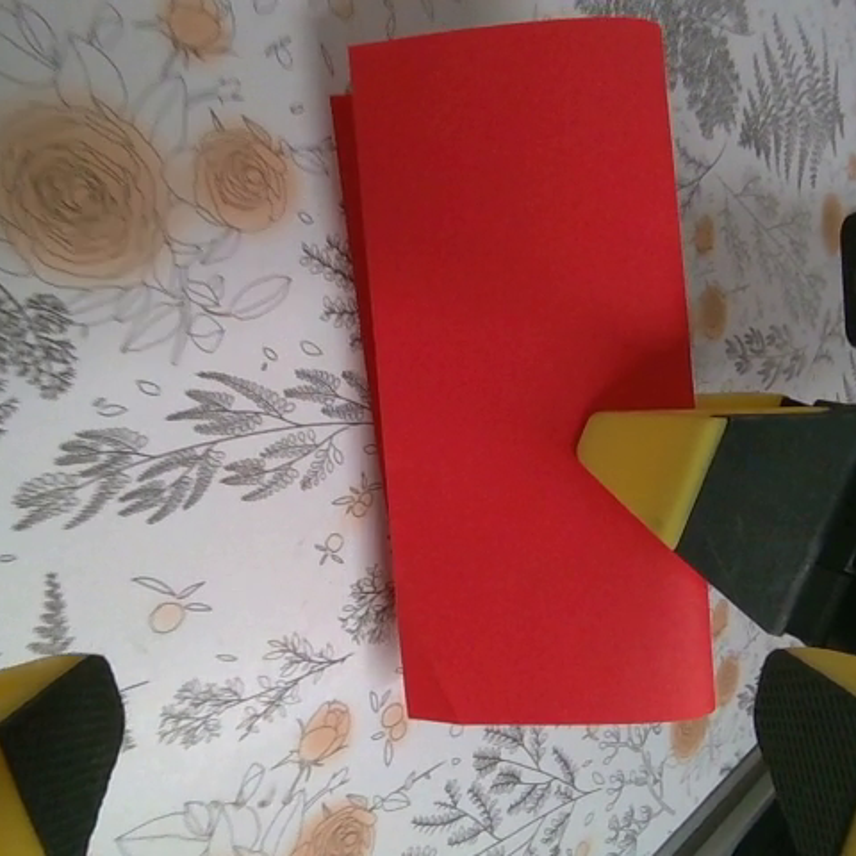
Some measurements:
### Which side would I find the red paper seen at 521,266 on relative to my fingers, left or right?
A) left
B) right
B)

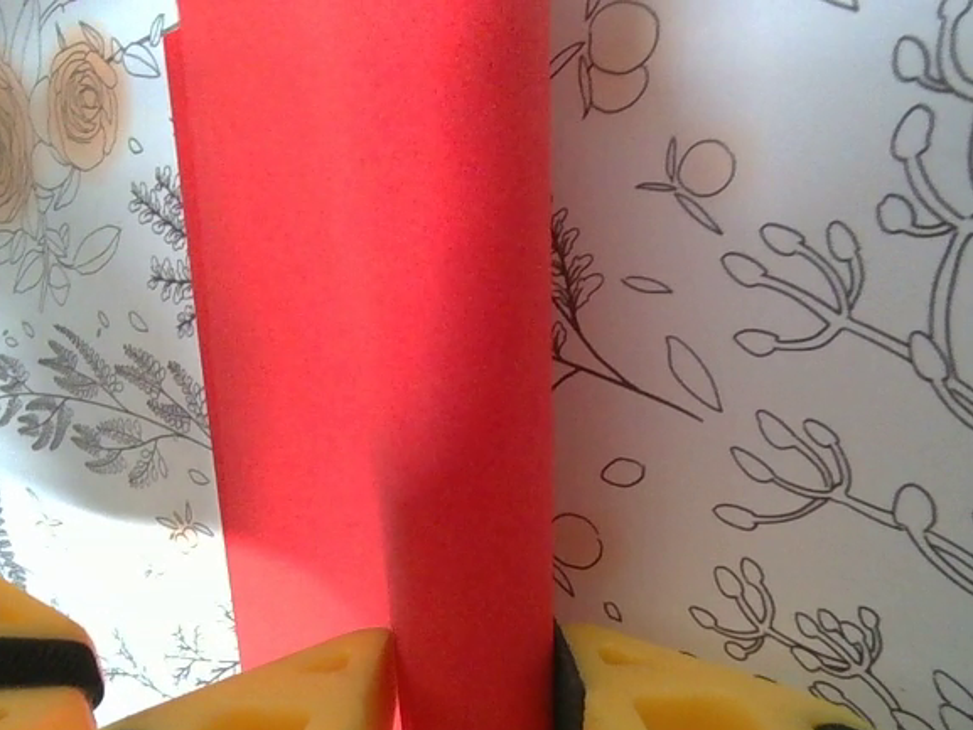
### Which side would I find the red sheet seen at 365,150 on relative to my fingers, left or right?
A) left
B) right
A)

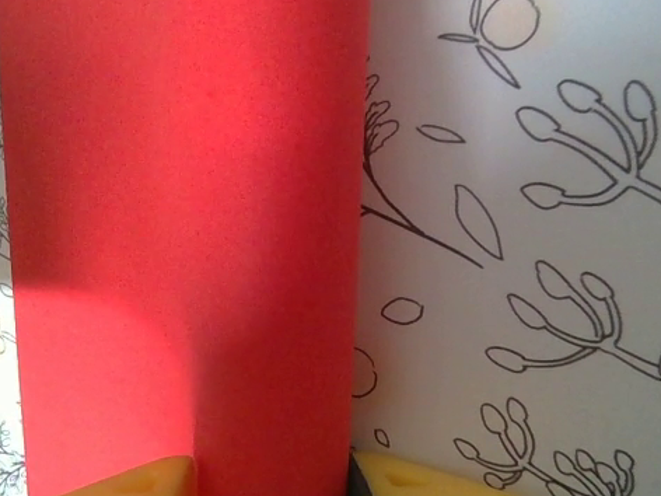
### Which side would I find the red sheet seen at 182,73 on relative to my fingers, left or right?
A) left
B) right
A)

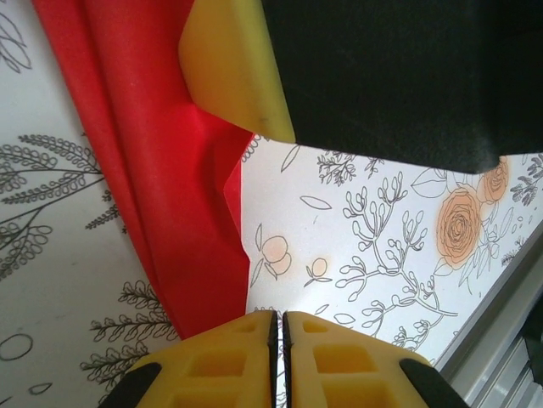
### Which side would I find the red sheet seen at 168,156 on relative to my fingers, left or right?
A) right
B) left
B)

